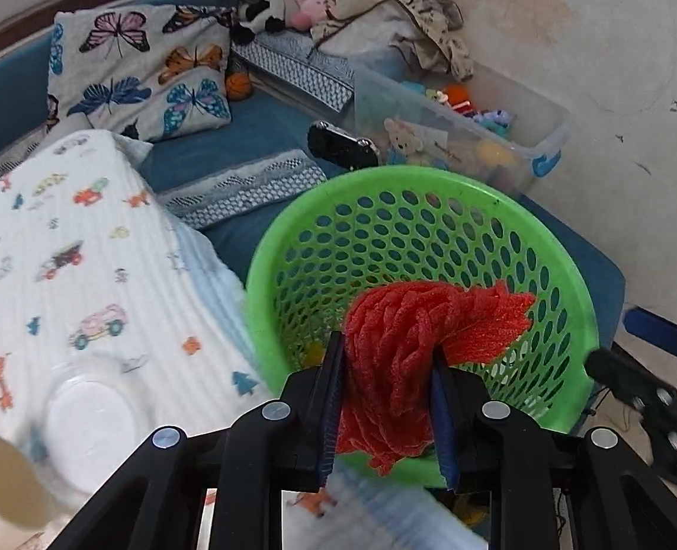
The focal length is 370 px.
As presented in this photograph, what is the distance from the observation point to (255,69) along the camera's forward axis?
0.998 m

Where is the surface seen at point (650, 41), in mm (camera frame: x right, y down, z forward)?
(594, -452, 397)

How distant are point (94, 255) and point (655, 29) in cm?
93.4

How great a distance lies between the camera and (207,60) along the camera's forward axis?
0.917 m

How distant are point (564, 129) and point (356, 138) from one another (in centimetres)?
44.7

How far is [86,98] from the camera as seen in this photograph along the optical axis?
0.739 meters

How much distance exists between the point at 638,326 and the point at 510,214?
0.175 meters

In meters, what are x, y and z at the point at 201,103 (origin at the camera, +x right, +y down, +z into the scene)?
(-0.391, -0.462, 0.881)

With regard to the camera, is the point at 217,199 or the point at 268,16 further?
the point at 268,16

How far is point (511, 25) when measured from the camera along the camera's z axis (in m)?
0.610

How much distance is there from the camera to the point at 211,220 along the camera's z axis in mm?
704

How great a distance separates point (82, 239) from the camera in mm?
269

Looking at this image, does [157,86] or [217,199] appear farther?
[157,86]

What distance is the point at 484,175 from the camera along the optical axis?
23.61 inches

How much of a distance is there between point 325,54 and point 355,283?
2.322 ft

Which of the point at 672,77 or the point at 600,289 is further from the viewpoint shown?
the point at 600,289

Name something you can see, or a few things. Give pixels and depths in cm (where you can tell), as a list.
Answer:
- green basket (553, 252): 28.7 cm
- clear plastic lid (91, 420)

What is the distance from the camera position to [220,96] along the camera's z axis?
92.2 cm
